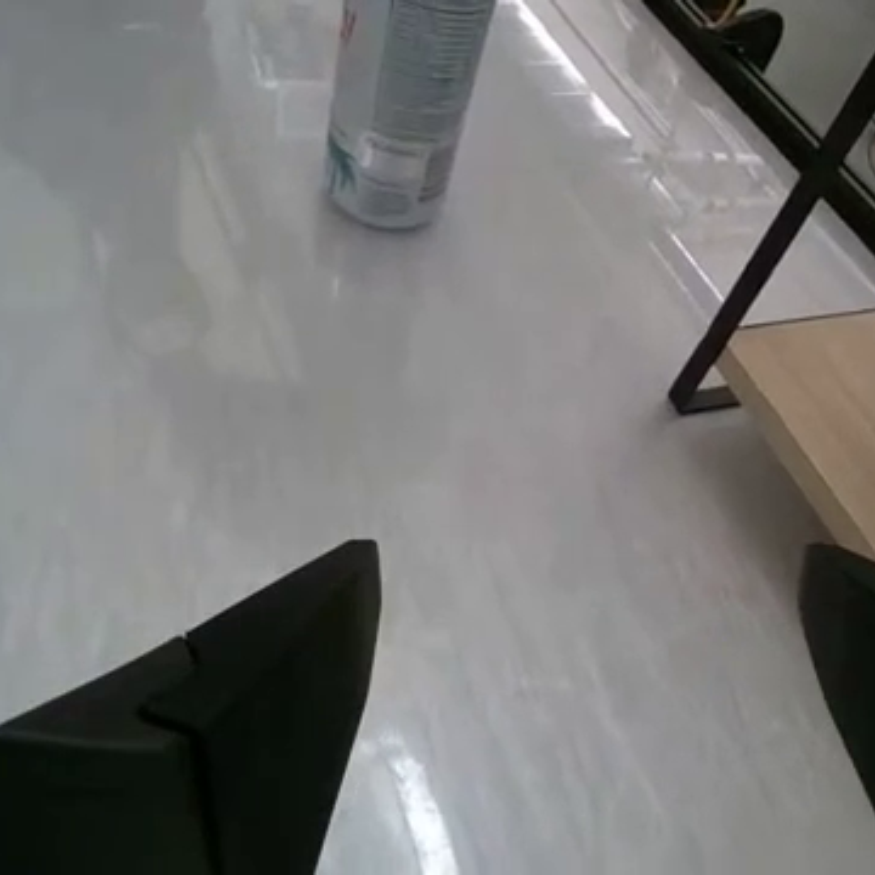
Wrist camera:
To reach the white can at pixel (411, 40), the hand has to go left.
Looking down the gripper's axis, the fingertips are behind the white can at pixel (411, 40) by 9.6 in.
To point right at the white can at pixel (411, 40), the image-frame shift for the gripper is up.
